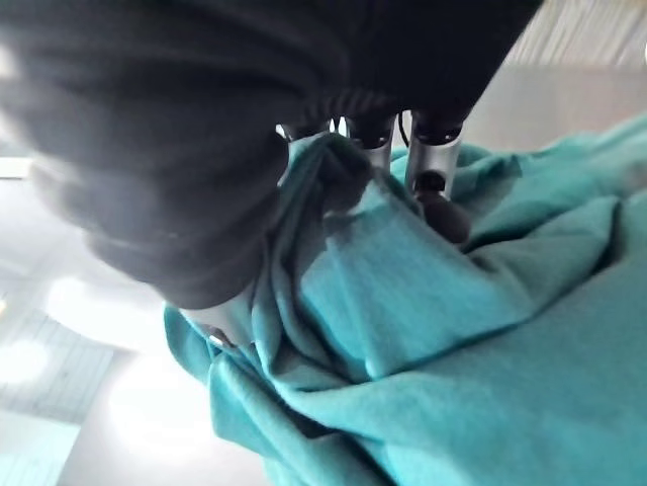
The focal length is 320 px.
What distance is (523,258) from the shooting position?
0.093 m

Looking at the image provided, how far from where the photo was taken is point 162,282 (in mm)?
95

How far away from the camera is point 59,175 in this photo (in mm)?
68

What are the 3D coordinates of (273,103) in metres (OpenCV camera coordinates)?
(-0.007, -0.033, 0.069)

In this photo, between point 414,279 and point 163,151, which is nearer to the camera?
point 163,151

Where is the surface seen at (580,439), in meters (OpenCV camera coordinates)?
(0.064, 0.043, 0.074)

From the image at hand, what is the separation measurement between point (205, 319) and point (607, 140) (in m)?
0.216

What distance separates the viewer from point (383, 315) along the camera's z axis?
0.297 ft

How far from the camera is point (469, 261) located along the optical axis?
89 millimetres

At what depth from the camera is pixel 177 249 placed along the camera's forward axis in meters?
0.086

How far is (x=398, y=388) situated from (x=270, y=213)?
61 millimetres

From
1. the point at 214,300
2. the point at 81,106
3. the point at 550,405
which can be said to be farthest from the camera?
the point at 214,300

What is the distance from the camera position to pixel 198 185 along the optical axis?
71 mm

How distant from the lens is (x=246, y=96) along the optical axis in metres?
0.063

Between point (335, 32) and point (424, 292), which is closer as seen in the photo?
point (335, 32)

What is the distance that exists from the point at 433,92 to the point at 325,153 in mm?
38

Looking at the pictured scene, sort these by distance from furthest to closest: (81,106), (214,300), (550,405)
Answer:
1. (214,300)
2. (550,405)
3. (81,106)

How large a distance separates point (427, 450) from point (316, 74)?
3.67 inches

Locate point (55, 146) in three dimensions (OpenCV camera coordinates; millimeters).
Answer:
(-48, -21, 60)

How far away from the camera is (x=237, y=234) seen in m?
0.090

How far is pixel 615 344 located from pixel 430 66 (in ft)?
0.270

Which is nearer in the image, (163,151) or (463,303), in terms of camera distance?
(163,151)

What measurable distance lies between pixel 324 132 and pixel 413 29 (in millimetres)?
65
